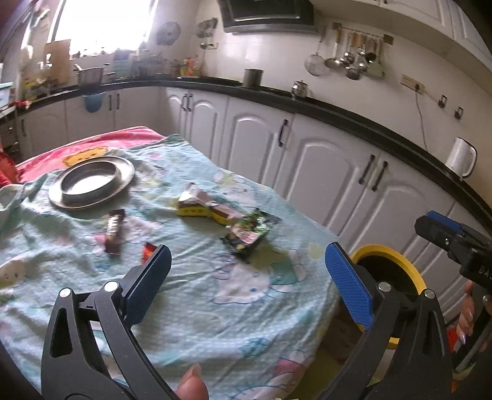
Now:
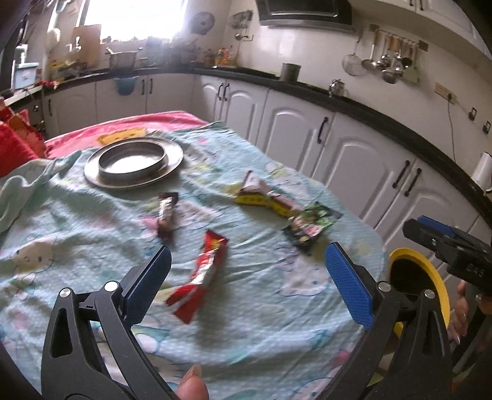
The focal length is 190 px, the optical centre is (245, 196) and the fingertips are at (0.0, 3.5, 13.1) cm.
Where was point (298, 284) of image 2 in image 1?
[234, 292]
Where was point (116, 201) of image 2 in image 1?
[73, 221]
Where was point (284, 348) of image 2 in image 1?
[214, 354]
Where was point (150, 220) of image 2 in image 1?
[100, 237]
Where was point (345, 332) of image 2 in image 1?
[286, 340]
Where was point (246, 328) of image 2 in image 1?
[179, 333]
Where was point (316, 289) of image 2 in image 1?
[254, 296]
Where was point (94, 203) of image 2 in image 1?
[56, 223]
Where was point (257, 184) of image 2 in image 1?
[196, 196]
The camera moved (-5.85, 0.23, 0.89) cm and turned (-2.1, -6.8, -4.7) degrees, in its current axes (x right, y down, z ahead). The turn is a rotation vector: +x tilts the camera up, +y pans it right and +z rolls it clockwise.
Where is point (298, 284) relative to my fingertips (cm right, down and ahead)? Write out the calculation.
In image 1: (234, 292)
Lens distortion: too large to triangulate
Depth by eye ≈ 19.4 cm
Right of the camera ≈ 6.0 cm
Down from the camera ≈ 10.0 cm
Offset = (right, down, depth) - fingertips = (6.0, 10.0, 19.4) - (0.0, 3.5, 13.1) = (6.0, 6.5, 6.3) cm
Between the fingers? no
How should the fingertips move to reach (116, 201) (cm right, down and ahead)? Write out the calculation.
In image 1: (73, 221)
Lens distortion: too large to triangulate
Depth by eye ≈ 21.4 cm
Right of the camera ≈ -17.6 cm
Down from the camera ≈ 0.8 cm
Offset = (right, down, depth) - fingertips = (-17.6, 0.8, 21.4) - (0.0, 3.5, 13.1) = (-17.6, -2.7, 8.3) cm
Between the fingers? no
